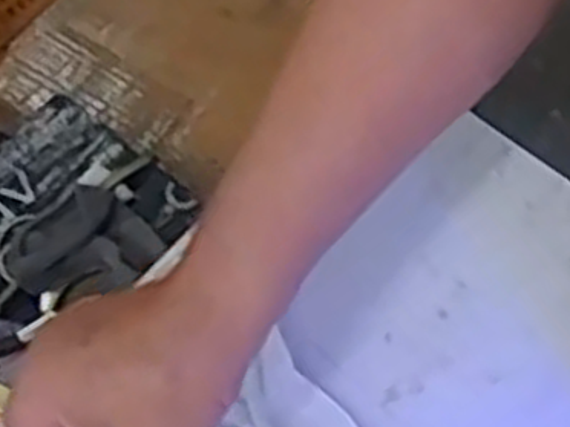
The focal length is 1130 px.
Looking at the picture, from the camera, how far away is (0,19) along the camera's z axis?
1635 mm

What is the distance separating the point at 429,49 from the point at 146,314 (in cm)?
15.6

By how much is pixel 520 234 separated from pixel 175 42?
419mm

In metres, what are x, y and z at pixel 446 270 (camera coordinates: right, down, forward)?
(0.093, 0.032, 0.647)

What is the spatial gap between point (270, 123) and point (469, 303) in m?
0.24

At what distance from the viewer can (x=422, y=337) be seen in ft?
2.07

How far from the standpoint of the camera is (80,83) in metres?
0.95

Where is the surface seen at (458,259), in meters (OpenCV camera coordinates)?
(0.101, 0.026, 0.649)

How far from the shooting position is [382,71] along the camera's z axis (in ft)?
1.45

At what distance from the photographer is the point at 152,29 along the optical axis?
96.9 cm

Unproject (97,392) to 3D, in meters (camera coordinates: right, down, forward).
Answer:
(-0.074, 0.070, 0.454)

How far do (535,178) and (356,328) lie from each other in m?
0.14

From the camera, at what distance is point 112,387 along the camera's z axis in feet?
1.49

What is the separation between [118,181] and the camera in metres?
0.82

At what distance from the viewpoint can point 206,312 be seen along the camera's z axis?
1.497ft

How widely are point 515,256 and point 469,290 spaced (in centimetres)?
3.4

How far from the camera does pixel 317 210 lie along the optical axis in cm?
46.2
